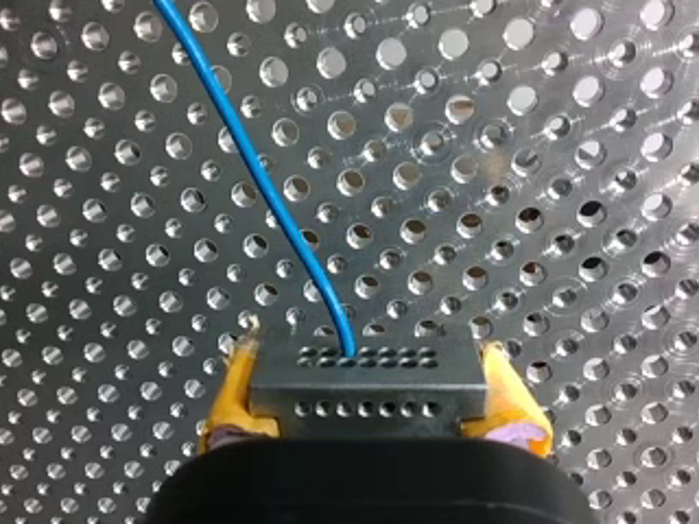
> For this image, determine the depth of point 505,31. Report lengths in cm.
20.6 centimetres
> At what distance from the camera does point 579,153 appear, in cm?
21.7 centimetres
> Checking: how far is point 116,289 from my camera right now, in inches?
10.4 inches
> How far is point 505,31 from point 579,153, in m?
0.046 metres
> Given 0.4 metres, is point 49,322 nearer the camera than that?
yes
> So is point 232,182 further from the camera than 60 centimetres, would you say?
no
